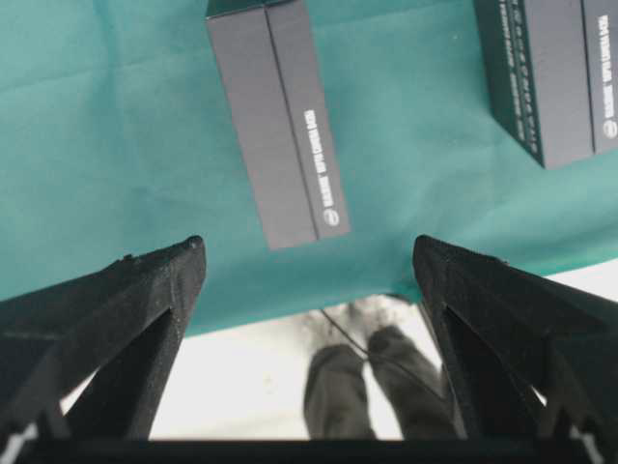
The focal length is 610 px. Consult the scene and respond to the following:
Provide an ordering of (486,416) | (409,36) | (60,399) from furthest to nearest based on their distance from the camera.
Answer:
1. (409,36)
2. (486,416)
3. (60,399)

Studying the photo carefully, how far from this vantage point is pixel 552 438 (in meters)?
0.092

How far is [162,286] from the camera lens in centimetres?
13.2

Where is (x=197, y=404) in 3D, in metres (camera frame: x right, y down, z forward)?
(-0.227, 0.396, 1.372)

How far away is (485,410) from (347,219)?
0.246 metres

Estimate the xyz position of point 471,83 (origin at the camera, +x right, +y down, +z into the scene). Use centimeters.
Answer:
(12.2, -10.1, 43.3)

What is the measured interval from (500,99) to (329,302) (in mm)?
197

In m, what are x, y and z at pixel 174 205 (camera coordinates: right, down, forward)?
(-0.091, -0.016, 0.450)

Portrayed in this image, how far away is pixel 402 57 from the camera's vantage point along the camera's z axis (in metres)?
0.417

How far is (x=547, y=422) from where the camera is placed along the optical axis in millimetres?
95

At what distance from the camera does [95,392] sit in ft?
0.420

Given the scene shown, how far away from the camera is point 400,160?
0.455 metres

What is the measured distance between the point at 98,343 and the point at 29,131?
1.162 feet

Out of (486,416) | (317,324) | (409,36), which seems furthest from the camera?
(317,324)

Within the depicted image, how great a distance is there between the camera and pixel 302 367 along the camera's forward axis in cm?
134.7

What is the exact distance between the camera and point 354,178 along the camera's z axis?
1.498ft

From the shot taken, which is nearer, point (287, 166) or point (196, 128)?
point (287, 166)

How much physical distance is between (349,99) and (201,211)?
135 millimetres

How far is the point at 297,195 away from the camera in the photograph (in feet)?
1.163

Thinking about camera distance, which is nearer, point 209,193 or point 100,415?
point 100,415

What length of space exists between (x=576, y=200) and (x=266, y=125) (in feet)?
0.954

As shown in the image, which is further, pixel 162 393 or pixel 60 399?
pixel 162 393

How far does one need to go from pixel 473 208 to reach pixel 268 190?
204 millimetres
